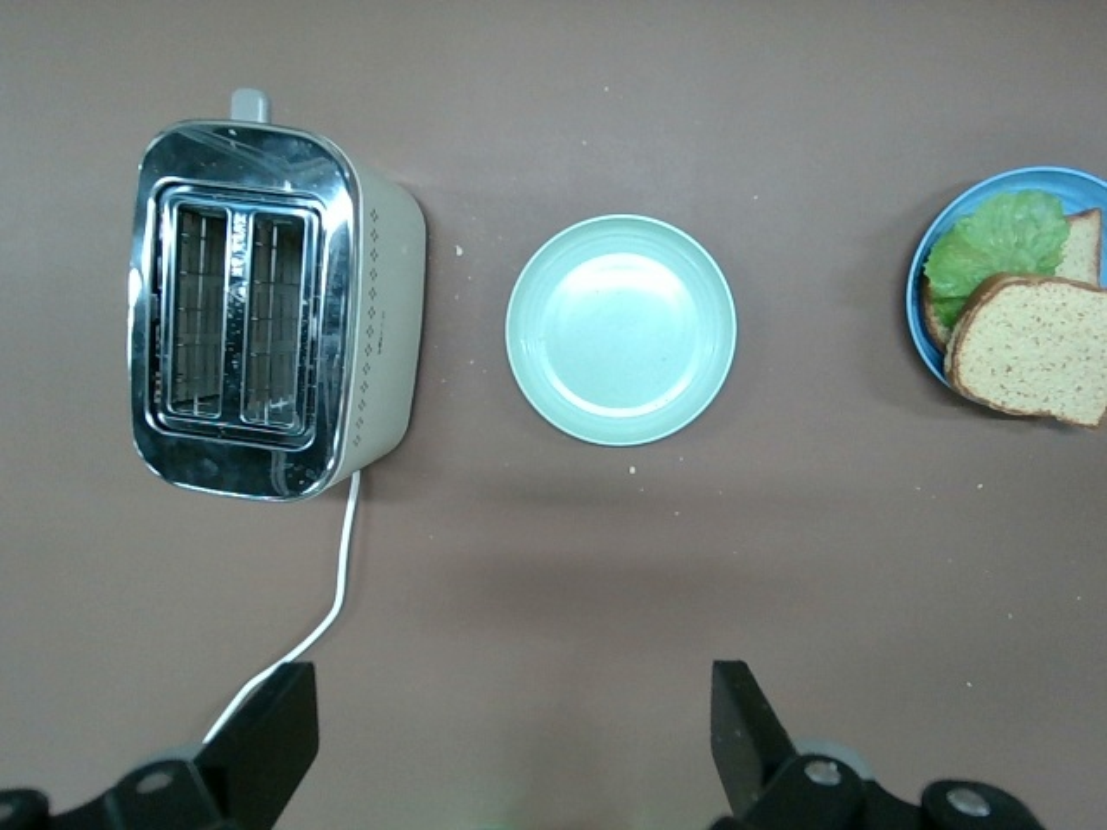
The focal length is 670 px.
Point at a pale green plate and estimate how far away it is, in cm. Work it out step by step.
Location: (519, 331)
Edges: (620, 215), (620, 446)
Size in pixels = 446 - 215 = 231 px
Actual size ≈ 20.0 cm
Distance = focal length * actual size / size in pixels = 670 * 20.0 / 231 = 58.0 cm
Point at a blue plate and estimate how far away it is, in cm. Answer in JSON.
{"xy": [915, 300], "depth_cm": 56.8}
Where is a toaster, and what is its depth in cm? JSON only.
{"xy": [260, 312], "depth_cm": 45.6}
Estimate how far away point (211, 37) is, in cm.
59.2
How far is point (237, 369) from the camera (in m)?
0.445
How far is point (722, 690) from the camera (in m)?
0.141
